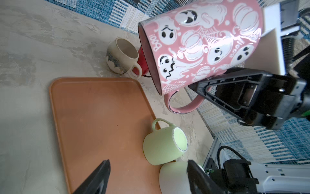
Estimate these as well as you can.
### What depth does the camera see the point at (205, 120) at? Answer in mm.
701

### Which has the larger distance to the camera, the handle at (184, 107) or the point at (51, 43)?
point at (51, 43)

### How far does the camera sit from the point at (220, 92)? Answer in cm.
18.0

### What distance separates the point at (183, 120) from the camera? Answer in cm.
52.0

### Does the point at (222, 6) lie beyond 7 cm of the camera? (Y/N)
Y

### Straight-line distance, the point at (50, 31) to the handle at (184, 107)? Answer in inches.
16.0

